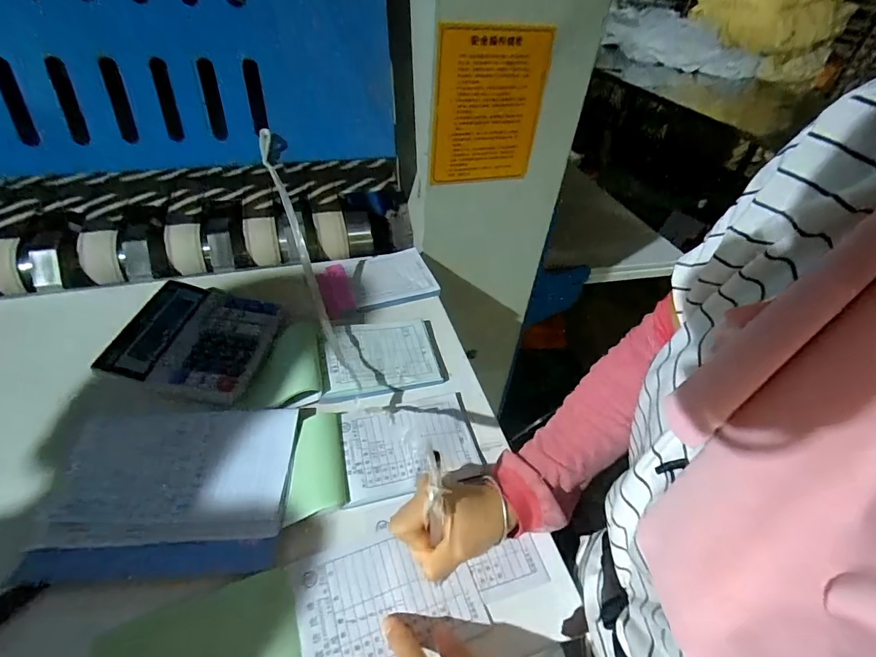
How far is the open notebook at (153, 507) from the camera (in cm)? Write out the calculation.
Edges: (10, 583), (297, 411)
Real size: about 32.1 cm
Size in the image = sqrt((297 - 10)^2 + (583 - 411)^2) = 335 px
Focal length: about 430 px
Depth = focal length * real size / size in the image = 430 * 32.1 / 335 = 41.2 cm
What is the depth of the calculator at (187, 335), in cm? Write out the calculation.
Edges: (92, 367), (281, 311)
Real size: about 24.0 cm
Size in the image = sqrt((281 - 92)^2 + (367 - 311)^2) = 197 px
Depth = focal length * real size / size in the image = 430 * 24.0 / 197 = 52.4 cm
